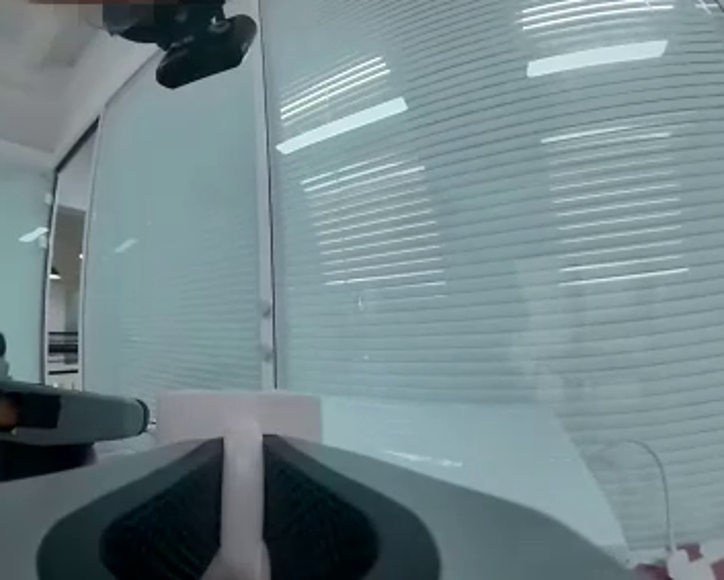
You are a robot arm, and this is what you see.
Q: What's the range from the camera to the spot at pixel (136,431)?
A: about 5.9 in
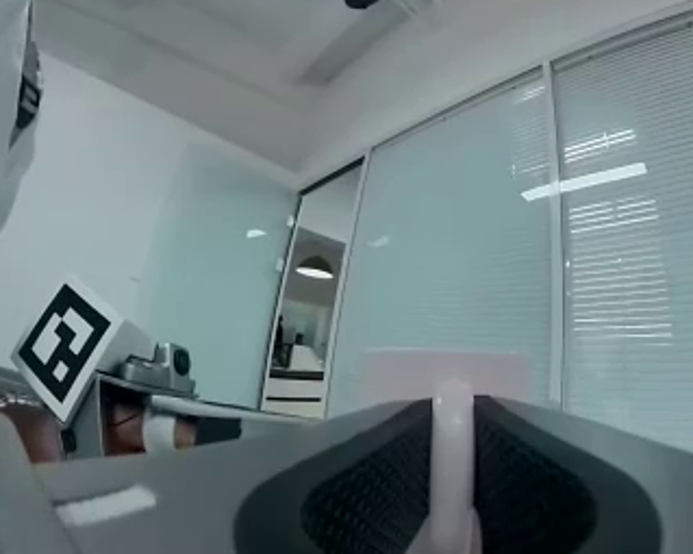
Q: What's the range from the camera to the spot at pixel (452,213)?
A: about 50.6 in
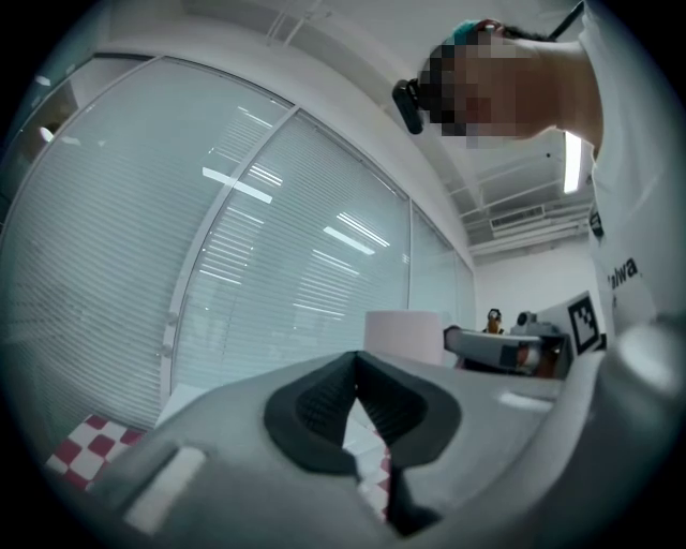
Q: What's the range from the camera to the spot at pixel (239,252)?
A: about 20.1 in
